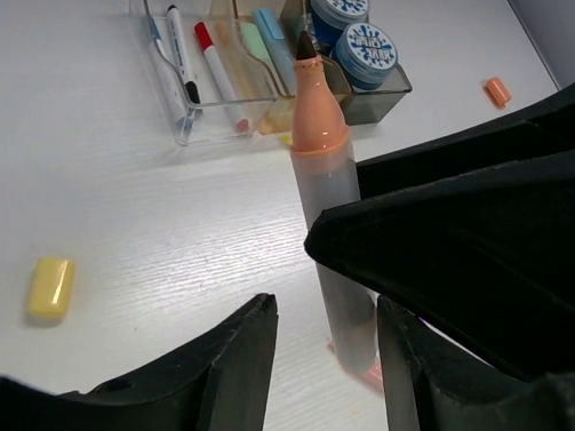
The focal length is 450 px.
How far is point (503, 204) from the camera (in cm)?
9.7
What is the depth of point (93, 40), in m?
0.40
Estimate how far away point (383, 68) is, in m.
0.45
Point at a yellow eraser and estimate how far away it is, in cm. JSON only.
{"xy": [50, 290], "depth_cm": 30.1}
